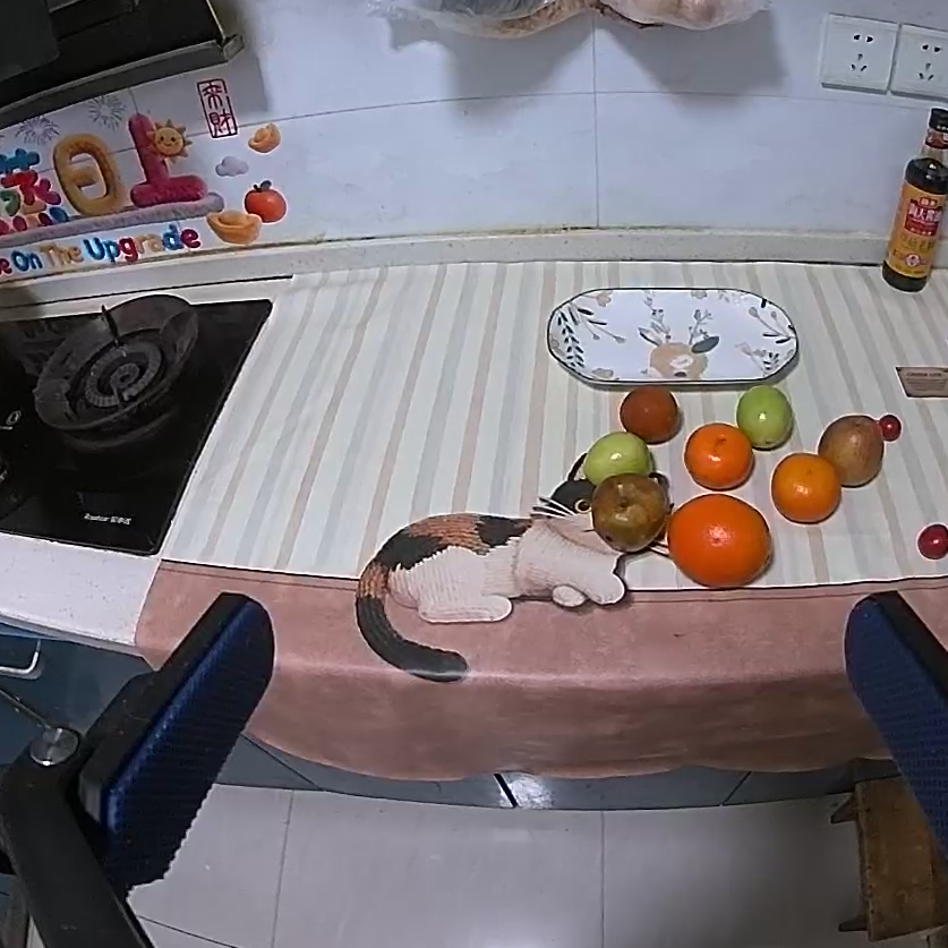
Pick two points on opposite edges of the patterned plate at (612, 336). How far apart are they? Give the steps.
True span ≈ 27.5 cm
Edges: (548, 336), (796, 336)
Apparent span = 796 - 548 = 248 px
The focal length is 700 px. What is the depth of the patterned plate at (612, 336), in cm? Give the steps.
Depth = focal length · true span / apparent span = 700 · 27.5 / 248 = 77.6 cm
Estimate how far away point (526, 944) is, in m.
0.897
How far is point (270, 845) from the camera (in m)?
1.005
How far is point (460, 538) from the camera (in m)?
0.599
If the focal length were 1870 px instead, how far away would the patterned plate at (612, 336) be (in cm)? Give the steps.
Depth = focal length · true span / apparent span = 1870 · 27.5 / 248 = 207.4 cm
